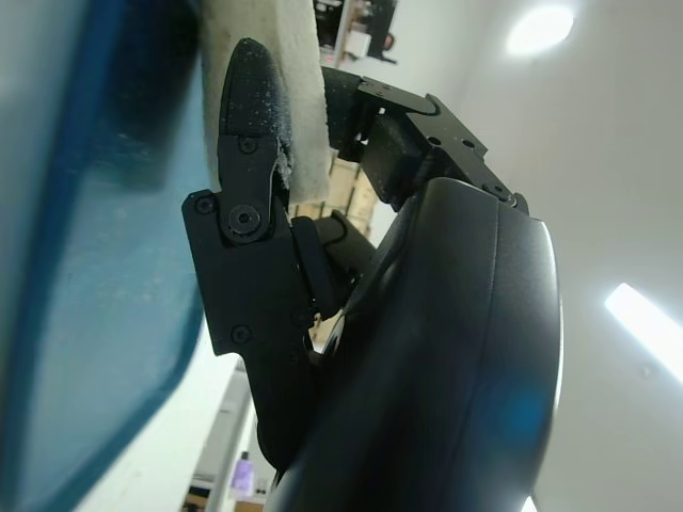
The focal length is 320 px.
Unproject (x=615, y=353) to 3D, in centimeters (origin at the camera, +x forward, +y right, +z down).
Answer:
(210.3, 190.5, 68.9)

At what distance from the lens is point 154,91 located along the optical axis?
123 millimetres

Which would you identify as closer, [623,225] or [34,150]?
[34,150]

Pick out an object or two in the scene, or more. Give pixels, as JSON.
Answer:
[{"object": "bread", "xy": [301, 96]}]

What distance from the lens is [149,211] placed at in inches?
5.84

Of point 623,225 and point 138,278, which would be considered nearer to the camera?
point 138,278

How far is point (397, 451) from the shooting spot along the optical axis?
5.0 centimetres

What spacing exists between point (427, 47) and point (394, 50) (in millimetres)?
364

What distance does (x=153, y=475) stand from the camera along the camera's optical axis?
26.7 centimetres

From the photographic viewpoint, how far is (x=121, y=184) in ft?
0.399

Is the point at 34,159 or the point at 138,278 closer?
the point at 34,159

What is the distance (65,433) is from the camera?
128 mm

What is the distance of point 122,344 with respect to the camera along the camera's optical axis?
0.159 metres

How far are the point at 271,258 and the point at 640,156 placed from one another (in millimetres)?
2939

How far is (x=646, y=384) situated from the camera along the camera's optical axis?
6.298ft

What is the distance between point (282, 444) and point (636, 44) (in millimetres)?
3270

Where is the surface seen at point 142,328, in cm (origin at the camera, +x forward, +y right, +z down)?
(17.7, -10.4, 4.3)

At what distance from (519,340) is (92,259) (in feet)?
0.447
